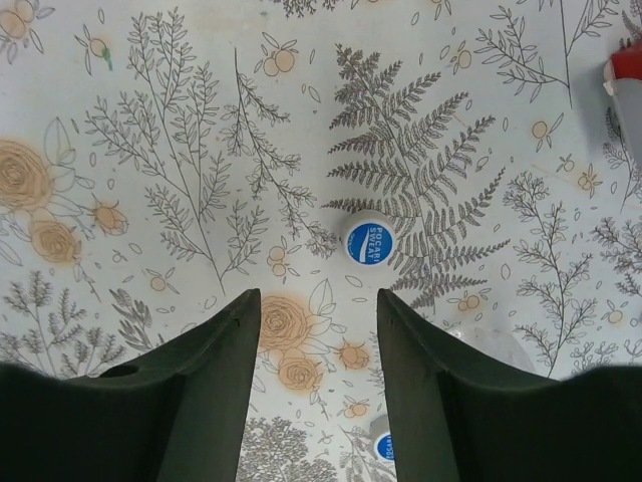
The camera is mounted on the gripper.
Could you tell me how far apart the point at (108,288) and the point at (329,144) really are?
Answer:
About 16.2 cm apart.
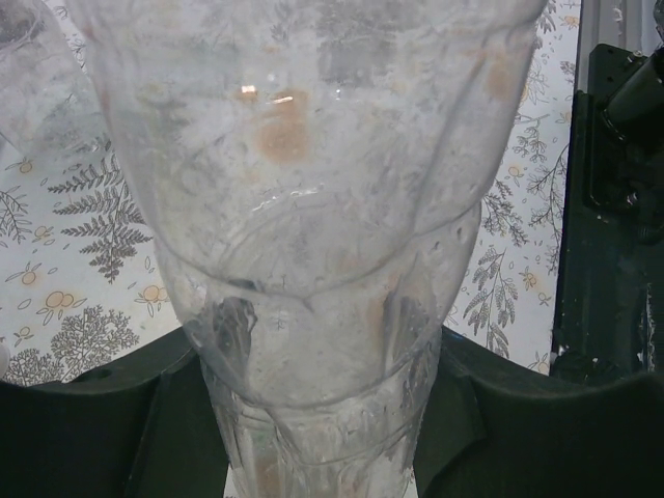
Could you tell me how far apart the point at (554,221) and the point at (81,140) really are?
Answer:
About 37.4 cm apart.
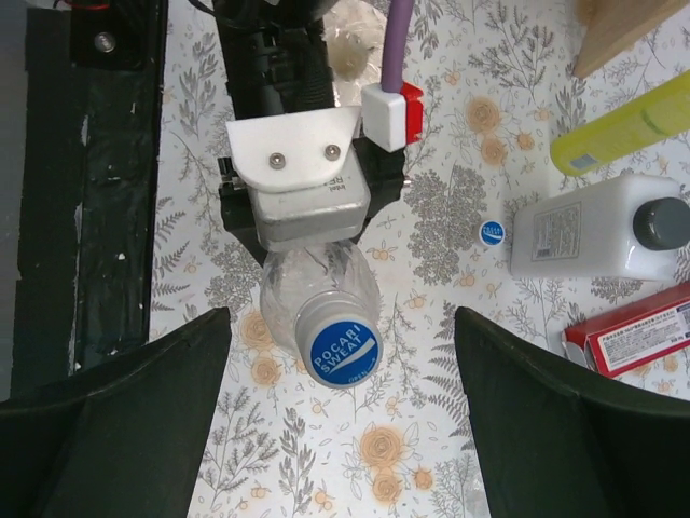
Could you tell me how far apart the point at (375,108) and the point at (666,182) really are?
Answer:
About 26.7 cm apart.
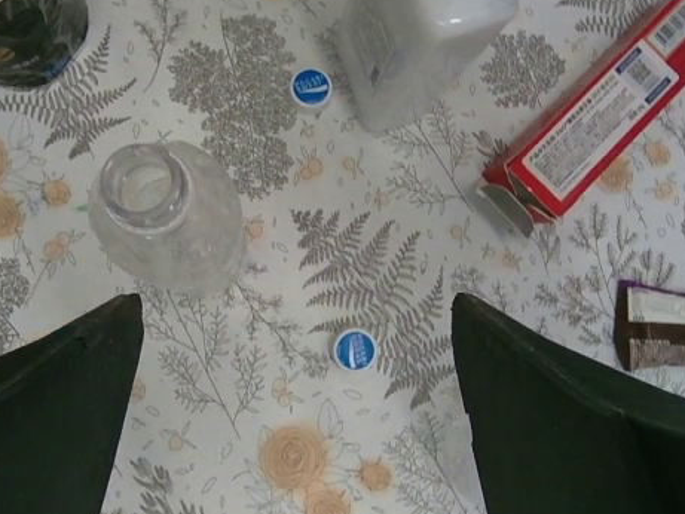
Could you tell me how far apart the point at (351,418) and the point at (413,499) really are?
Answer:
About 6.8 cm apart.
